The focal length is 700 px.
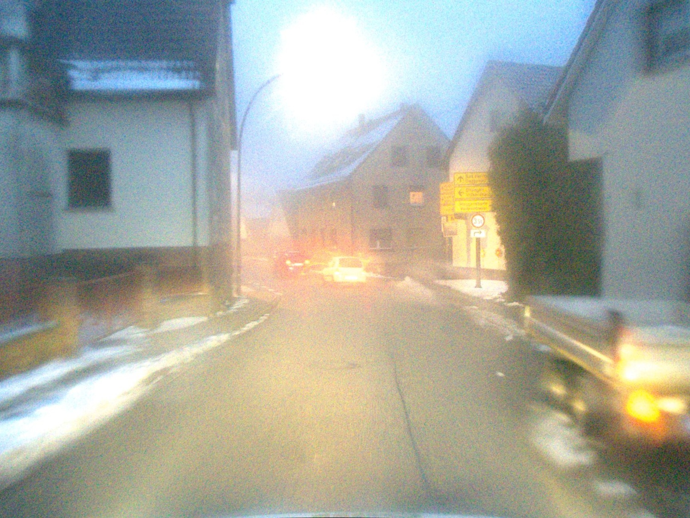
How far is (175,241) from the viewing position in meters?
15.3

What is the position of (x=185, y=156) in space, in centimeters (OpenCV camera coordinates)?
(-350, -215, 1522)

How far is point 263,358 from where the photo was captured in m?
10.4

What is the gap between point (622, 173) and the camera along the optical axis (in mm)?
13763

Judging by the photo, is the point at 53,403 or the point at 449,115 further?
the point at 449,115

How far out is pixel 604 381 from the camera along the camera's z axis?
5.00 m

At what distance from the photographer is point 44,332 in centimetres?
847

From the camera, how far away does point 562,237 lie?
18.8 metres

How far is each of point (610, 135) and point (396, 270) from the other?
122ft

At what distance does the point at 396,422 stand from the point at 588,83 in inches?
415

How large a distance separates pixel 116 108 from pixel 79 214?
2332mm

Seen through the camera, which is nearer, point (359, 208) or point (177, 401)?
point (177, 401)

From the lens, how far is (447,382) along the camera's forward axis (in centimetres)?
872

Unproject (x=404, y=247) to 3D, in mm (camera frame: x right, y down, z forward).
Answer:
(4317, -774, 50921)

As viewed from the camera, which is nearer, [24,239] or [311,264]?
[24,239]

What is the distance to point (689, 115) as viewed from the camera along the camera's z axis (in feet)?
40.1

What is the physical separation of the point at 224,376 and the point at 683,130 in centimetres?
908

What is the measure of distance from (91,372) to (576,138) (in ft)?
36.4

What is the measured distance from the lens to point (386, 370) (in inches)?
373

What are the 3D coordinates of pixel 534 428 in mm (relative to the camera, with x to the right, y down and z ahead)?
(1694, 1450, 6283)

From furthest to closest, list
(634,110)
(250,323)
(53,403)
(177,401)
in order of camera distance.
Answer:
(250,323) → (634,110) → (177,401) → (53,403)

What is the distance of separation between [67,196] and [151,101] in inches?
106

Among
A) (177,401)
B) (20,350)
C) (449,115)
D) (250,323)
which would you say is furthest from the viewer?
(449,115)
